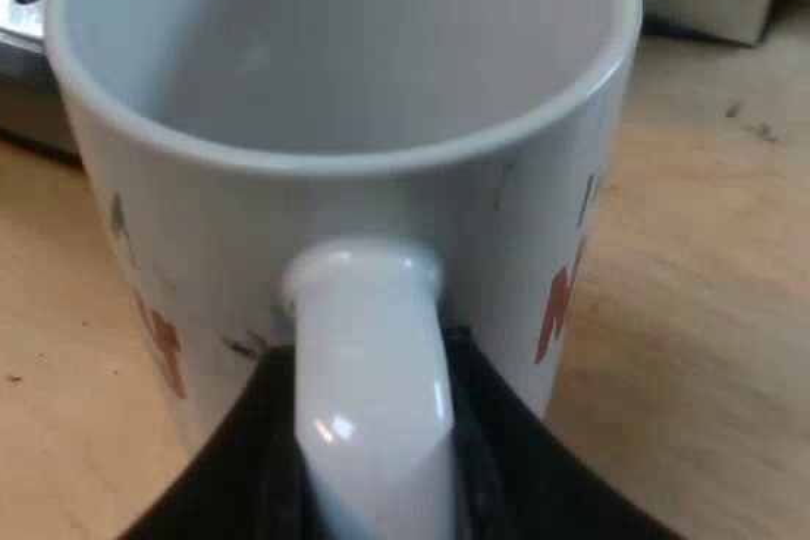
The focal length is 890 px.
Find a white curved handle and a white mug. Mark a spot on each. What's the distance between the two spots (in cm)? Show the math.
White curved handle: at (374, 418), depth: about 8.7 cm
White mug: at (342, 66), depth: about 17.5 cm
Gap across the image: about 4.8 cm
Depth gap = 17.5 - 8.7 = 8.8 cm
Distance = sqrt(gap across the image^2 + depth gap^2) = sqrt(4.8^2 + 8.8^2) = 10.0 cm
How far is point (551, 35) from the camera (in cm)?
14.8
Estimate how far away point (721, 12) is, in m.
0.350
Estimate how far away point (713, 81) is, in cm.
34.7
